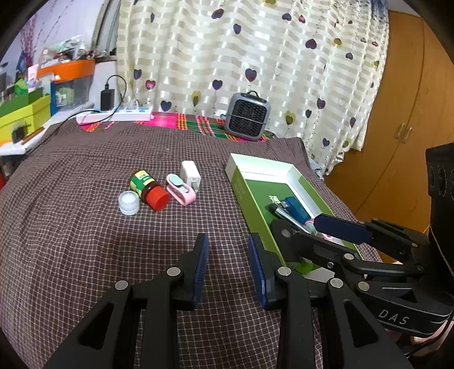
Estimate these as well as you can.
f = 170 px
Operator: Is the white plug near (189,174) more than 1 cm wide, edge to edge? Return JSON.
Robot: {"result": true}
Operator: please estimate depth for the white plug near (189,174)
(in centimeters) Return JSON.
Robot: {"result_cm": 23.3}
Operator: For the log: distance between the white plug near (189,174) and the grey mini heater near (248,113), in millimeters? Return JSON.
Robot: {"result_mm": 313}
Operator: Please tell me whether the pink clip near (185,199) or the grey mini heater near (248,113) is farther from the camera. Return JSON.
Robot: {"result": "grey mini heater"}
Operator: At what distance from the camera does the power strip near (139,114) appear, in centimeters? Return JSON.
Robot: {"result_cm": 42.2}
